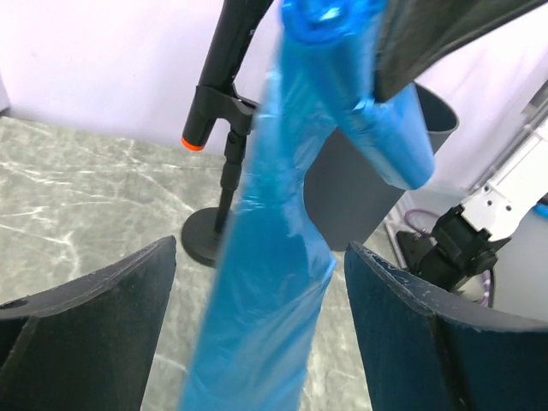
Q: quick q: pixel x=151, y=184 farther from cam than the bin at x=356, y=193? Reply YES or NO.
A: YES
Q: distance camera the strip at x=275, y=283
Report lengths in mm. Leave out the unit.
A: 108
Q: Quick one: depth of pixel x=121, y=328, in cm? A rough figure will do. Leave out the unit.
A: 10
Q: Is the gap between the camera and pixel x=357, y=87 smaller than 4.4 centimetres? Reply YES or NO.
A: NO
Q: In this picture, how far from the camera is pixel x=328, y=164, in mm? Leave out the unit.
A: 458
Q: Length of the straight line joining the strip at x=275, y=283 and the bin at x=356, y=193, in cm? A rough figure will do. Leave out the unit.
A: 37
